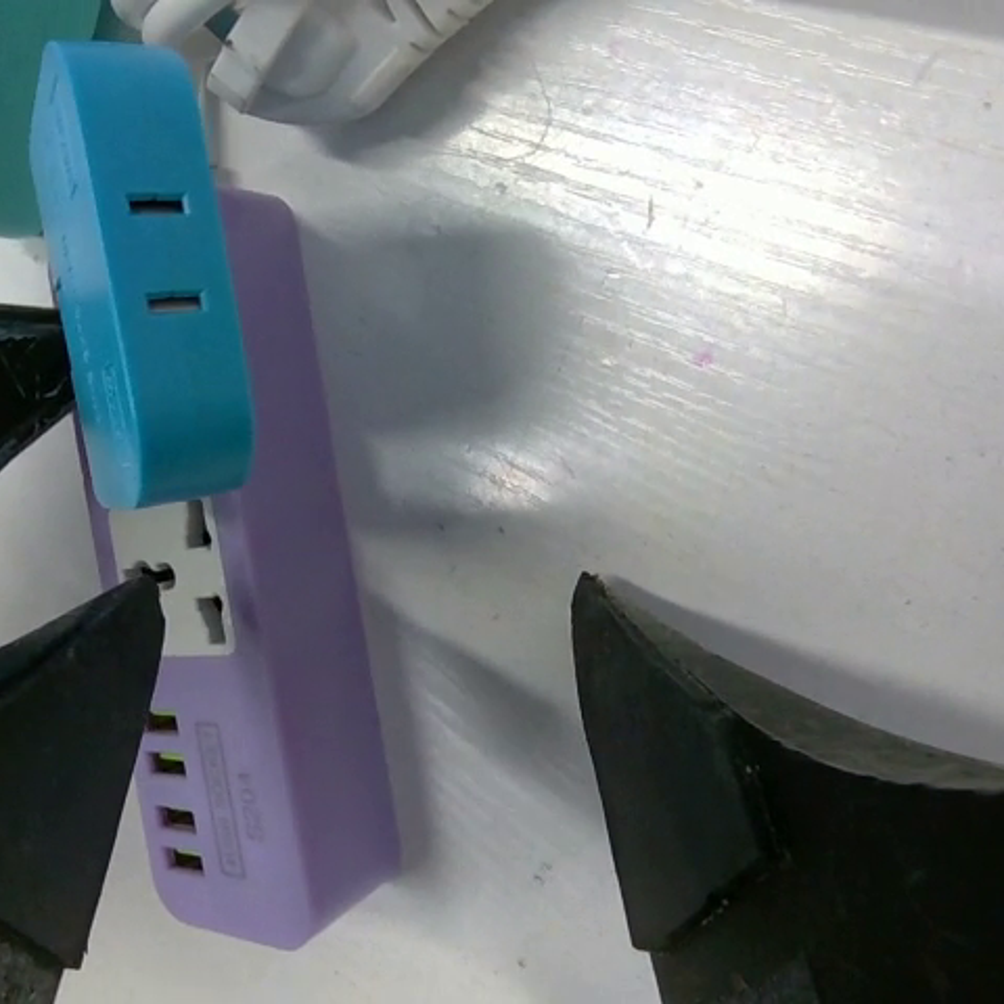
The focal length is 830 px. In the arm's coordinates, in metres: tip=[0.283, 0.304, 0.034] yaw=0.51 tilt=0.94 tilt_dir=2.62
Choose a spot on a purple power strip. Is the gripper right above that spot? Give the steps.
Purple power strip: pixel (272, 835)
Going straight down, the gripper lands at: (436, 577)
Offset right in the picture ≈ -0.019 m
Offset up in the picture ≈ -0.049 m
Picture right, in the arm's axes = (cos(yaw), sin(yaw)) = (cos(0.51), sin(0.51)) = (0.873, 0.488)
Picture up, in the arm's axes = (-sin(yaw), cos(yaw)) = (-0.488, 0.873)
Move = offset right × picture right + offset up × picture up = -0.019 × (0.873, 0.488) + (-0.049) × (-0.488, 0.873) = (0.007, -0.052) m
Goal = tip + move = (0.283, 0.304) + (0.007, -0.052) = (0.290, 0.252) m
Length of the move = √(0.007² + (-0.052)²) = 0.052 m
Lined up (within 0.02 m)? 0.052 ≥ 0.02, so no
